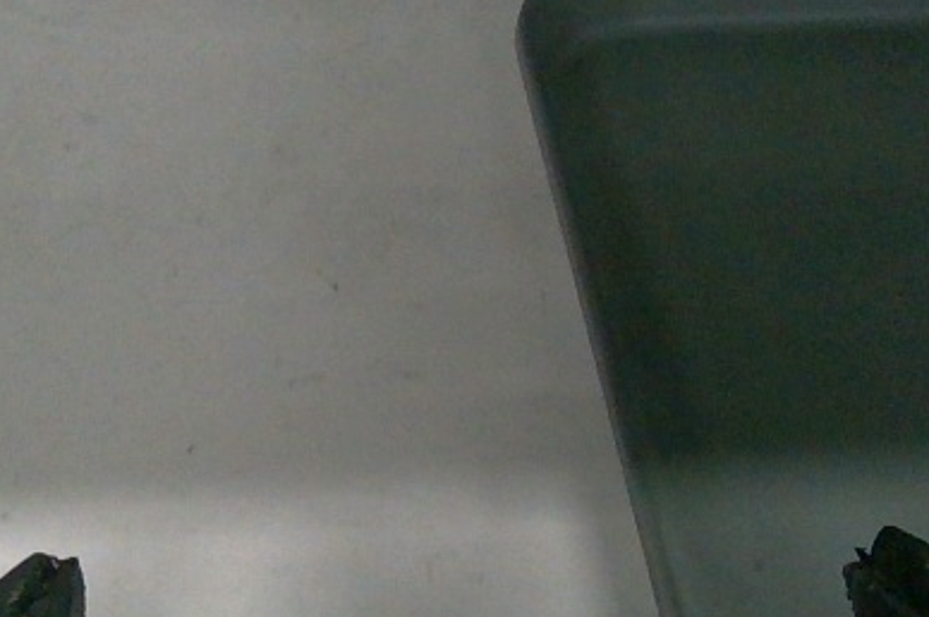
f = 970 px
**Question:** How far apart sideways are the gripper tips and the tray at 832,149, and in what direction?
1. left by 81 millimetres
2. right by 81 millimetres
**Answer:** 2.

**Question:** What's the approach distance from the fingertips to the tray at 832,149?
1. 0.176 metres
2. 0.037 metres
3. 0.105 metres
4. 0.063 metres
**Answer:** 3.

